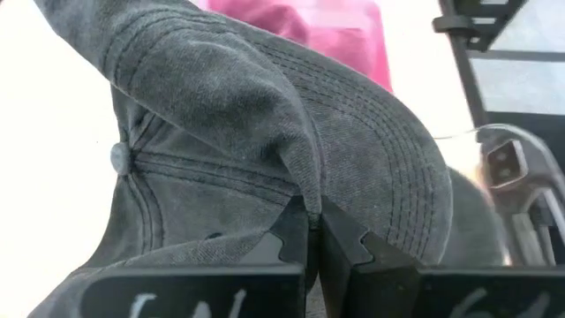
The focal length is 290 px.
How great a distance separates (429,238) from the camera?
5.31 inches

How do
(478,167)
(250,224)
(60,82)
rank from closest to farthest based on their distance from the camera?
(250,224) → (478,167) → (60,82)

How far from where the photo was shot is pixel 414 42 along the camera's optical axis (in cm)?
43.2

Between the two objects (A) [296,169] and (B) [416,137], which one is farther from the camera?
(B) [416,137]

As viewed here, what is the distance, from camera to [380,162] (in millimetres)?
136

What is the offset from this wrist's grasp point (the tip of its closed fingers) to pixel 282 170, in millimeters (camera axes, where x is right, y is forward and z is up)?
(-11, 19, 15)

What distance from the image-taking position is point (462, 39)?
1.427 ft

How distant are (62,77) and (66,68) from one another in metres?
0.018

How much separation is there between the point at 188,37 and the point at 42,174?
33.6 centimetres

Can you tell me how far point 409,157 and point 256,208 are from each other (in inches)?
3.02

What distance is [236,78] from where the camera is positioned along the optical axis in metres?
0.124

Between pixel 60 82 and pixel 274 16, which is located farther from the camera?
pixel 60 82

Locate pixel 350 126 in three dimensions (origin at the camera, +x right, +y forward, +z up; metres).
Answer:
(0.031, 0.137, 0.017)

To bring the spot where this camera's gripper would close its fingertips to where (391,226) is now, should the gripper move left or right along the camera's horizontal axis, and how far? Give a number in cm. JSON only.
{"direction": "right", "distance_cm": 3.9}

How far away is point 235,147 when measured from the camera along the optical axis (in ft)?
0.441

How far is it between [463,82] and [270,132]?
0.383 m

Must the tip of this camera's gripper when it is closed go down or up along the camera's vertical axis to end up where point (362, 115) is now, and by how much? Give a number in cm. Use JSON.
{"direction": "up", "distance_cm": 4.1}

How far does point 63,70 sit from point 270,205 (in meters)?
0.459

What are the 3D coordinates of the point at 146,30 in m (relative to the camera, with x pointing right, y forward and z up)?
(-0.062, 0.128, 0.059)

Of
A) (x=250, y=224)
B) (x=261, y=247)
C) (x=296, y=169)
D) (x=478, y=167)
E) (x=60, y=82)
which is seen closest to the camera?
(x=261, y=247)

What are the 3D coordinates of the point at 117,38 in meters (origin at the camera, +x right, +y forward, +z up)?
(-0.077, 0.130, 0.057)

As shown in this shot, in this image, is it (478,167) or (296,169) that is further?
(478,167)

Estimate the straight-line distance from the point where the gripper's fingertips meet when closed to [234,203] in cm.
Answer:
4.7

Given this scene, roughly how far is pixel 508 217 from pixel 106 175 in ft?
1.473

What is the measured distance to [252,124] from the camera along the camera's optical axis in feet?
0.422

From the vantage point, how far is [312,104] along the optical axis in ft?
0.454

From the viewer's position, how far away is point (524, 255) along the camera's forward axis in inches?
10.86
